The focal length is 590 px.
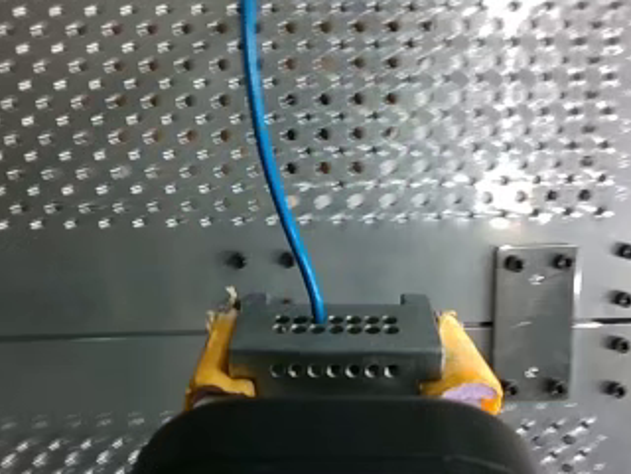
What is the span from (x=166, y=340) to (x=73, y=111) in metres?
0.146

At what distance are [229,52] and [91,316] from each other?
17.9 cm

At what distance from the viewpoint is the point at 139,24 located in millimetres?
344

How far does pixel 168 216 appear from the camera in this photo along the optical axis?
1.179ft

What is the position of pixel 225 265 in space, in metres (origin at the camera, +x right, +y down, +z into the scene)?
(-0.055, 0.018, 0.364)

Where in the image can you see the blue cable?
[271, 166]

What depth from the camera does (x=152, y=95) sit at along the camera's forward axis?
350mm

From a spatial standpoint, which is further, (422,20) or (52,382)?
(52,382)

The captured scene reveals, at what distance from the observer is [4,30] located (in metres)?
0.343

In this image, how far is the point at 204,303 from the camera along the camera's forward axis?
367 millimetres

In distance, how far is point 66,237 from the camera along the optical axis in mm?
360

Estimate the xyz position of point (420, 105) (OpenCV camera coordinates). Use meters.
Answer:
(0.063, -0.078, 0.353)

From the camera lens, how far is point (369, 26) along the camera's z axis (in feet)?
1.136

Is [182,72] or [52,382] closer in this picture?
[182,72]

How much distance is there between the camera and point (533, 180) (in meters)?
0.363

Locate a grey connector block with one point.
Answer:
(330, 336)

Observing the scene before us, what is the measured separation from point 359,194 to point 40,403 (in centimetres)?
23.8

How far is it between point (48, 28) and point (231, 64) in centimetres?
10.4
